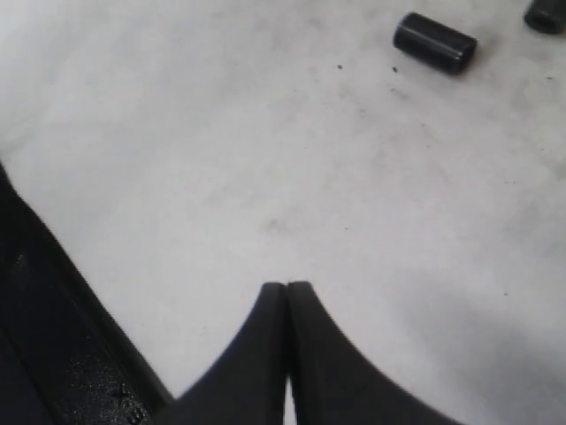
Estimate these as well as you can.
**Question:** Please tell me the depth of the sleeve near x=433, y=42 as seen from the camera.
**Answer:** Approx. 0.187m.

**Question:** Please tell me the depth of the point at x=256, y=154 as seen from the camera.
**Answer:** Approx. 0.237m.

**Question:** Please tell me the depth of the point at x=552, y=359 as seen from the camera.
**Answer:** Approx. 0.169m.

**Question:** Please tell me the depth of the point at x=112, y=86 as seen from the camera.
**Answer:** Approx. 0.290m.

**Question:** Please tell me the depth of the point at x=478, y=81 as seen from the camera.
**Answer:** Approx. 0.190m.

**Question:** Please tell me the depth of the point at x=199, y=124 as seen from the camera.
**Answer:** Approx. 0.256m.

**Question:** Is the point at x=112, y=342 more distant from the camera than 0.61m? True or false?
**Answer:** False.

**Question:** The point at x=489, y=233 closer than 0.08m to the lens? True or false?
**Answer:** False.

